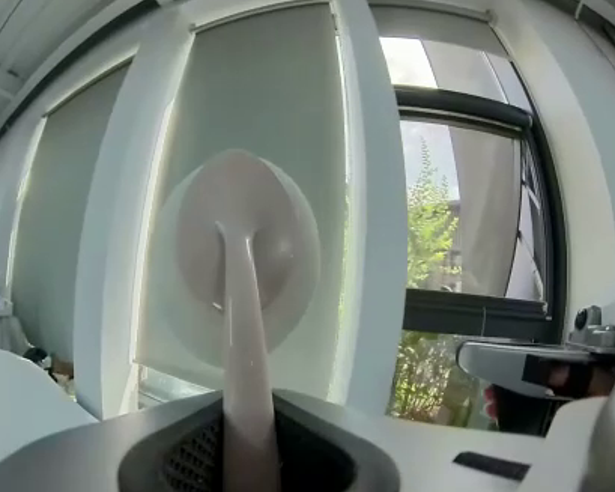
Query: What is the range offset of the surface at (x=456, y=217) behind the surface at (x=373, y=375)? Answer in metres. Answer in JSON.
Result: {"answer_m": 0.358}
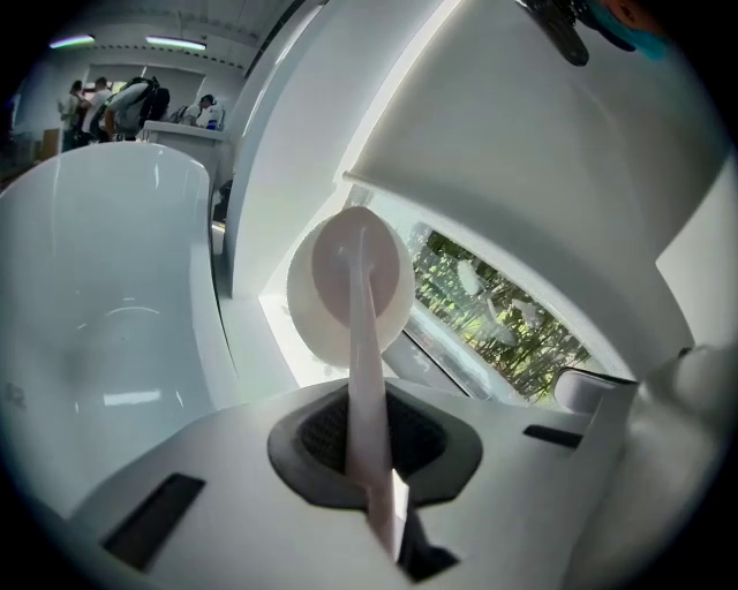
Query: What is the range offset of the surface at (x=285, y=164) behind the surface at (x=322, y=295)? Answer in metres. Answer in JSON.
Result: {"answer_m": 0.111}
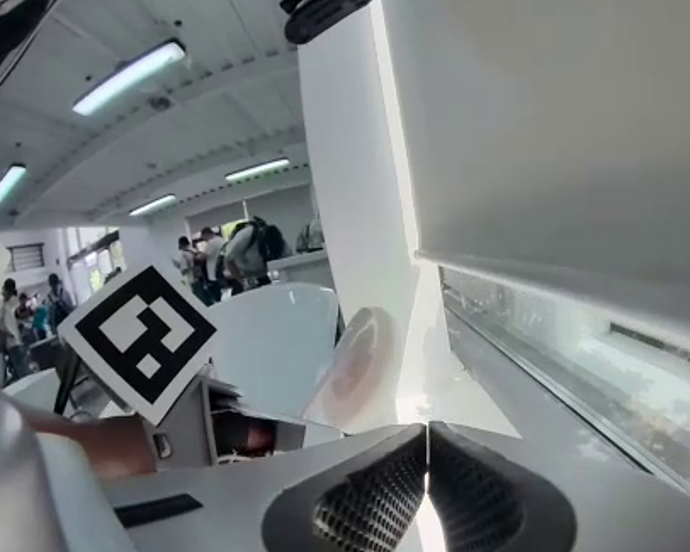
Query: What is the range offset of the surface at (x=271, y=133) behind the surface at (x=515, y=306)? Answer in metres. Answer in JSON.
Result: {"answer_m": 3.372}
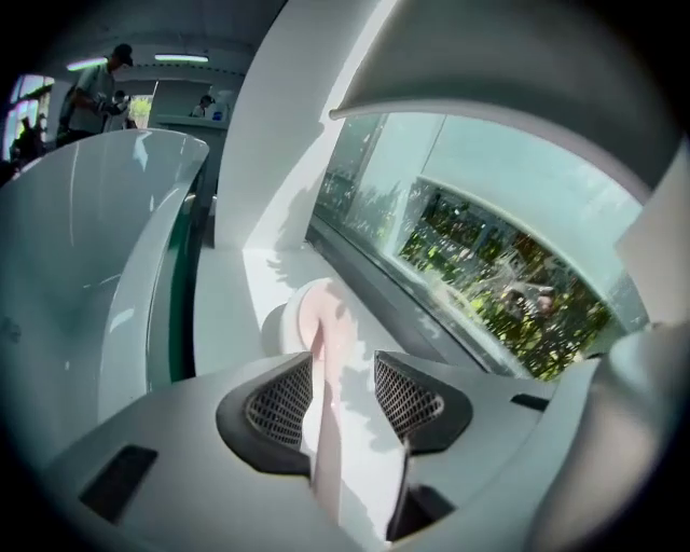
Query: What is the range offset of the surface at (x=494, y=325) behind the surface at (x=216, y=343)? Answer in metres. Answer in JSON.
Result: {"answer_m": 0.237}
